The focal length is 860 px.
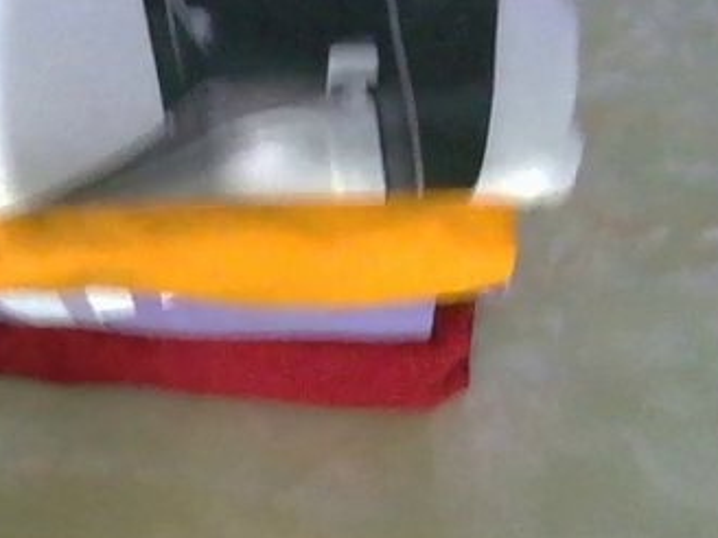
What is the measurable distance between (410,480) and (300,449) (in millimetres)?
28

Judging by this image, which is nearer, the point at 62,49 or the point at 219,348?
the point at 62,49

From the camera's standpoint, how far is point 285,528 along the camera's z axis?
0.202m

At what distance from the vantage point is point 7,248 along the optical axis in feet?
0.537

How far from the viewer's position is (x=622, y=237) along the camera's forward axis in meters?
0.279

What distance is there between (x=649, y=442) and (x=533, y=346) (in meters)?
0.039

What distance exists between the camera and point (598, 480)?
218 mm

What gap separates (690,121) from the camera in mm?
322

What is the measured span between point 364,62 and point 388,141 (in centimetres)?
1.4

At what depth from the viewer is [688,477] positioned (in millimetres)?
221

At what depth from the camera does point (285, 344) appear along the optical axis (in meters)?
0.202

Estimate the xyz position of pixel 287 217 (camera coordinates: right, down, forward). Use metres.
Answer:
(-0.014, -0.010, 0.167)

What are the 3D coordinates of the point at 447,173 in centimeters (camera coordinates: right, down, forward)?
(1.5, -1.7, 15.7)

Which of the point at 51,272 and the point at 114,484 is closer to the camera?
the point at 51,272

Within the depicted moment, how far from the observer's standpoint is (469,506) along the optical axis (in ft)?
0.691

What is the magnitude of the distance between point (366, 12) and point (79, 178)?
0.192 ft

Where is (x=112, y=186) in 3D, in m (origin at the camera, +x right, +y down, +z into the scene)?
(-0.045, -0.015, 0.155)

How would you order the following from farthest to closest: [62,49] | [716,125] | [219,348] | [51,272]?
[716,125], [219,348], [51,272], [62,49]

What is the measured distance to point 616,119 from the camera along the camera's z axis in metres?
0.322

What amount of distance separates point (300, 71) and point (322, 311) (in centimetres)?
5.8

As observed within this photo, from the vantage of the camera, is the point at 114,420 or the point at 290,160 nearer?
the point at 290,160

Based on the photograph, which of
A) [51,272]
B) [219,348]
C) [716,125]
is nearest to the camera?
[51,272]
